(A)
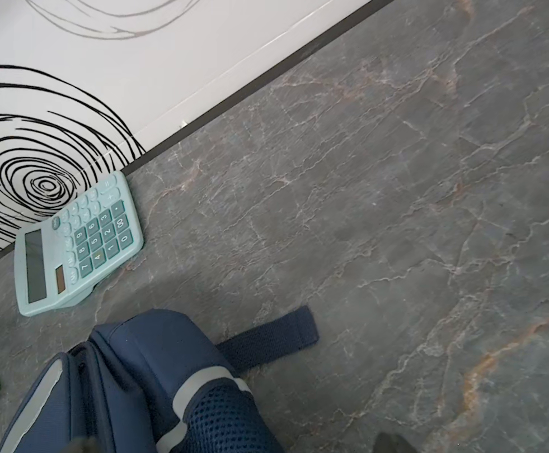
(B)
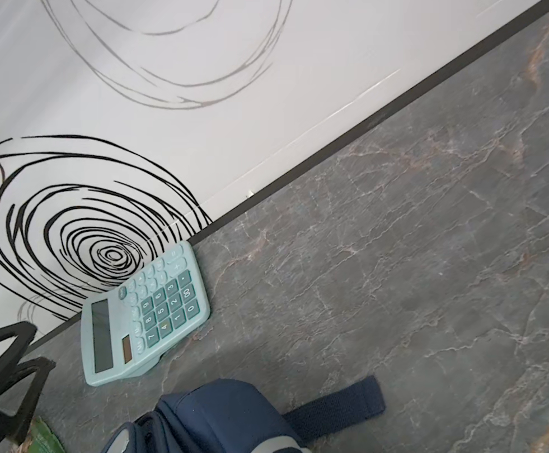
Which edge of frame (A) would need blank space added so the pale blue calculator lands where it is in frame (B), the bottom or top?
top
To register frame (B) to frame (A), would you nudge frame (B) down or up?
up
